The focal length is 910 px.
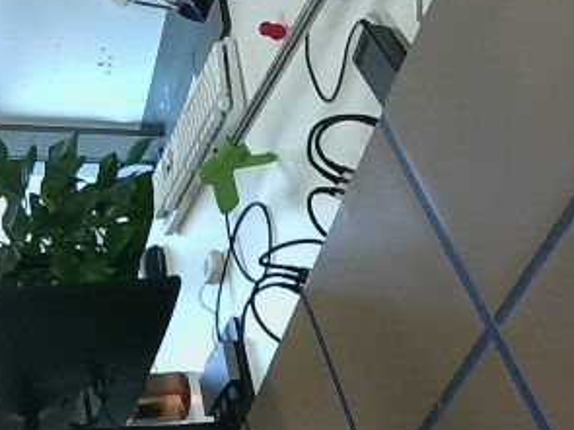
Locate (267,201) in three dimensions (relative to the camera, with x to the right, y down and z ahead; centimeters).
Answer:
(-2.7, -1.9, 125.6)

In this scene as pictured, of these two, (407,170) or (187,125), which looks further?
(187,125)

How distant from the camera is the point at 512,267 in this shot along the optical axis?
633 millimetres

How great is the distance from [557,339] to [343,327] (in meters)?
0.312

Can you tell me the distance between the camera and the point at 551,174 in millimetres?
592

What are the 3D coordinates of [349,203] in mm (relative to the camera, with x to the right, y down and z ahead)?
(59, -11, 861)

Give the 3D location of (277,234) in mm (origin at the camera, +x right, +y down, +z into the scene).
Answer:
(-13, 26, 1216)

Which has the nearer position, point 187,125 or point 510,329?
point 510,329

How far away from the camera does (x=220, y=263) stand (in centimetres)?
142.2

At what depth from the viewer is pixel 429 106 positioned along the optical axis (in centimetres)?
73.1

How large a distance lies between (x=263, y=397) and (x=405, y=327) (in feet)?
1.127

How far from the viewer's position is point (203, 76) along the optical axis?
144.5 cm

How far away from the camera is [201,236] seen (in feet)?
4.983

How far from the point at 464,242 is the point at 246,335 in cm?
65.4

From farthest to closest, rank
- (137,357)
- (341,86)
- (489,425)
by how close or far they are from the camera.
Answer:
(137,357), (341,86), (489,425)

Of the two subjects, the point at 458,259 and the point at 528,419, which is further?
the point at 458,259

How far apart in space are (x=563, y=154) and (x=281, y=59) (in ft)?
1.703

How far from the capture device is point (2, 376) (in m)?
1.192

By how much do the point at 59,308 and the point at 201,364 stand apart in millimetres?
432

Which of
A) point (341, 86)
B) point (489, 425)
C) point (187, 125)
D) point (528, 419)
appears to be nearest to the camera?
point (528, 419)

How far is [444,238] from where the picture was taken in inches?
28.05

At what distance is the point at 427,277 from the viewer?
736mm

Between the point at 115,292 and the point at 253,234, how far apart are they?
24.6 cm
